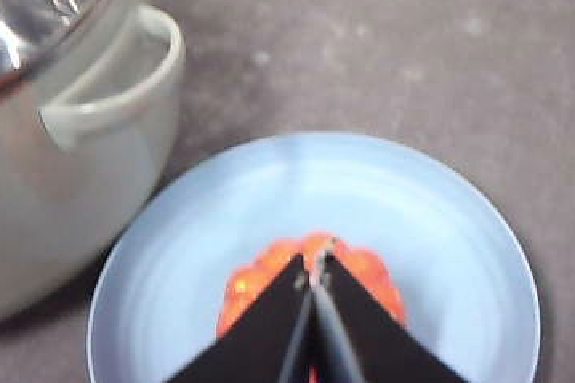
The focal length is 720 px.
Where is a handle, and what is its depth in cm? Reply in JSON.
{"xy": [68, 119], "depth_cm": 28.3}
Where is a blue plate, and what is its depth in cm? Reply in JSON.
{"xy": [373, 191], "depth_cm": 38.6}
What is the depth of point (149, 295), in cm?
35.1
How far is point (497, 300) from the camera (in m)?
0.338
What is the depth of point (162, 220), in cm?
36.9
